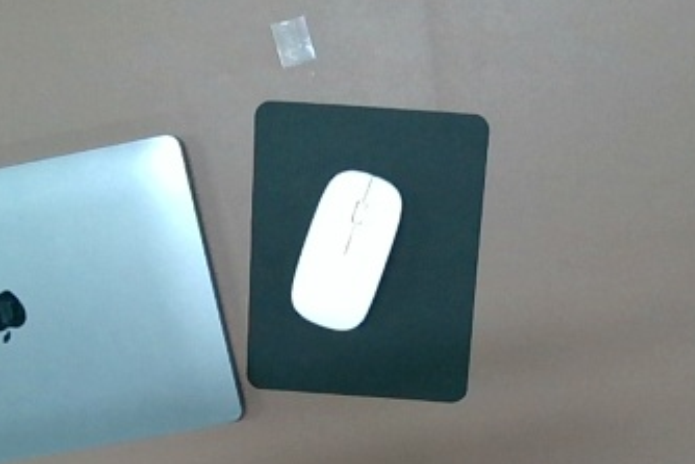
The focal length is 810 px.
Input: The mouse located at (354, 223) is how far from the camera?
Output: 22.4 in
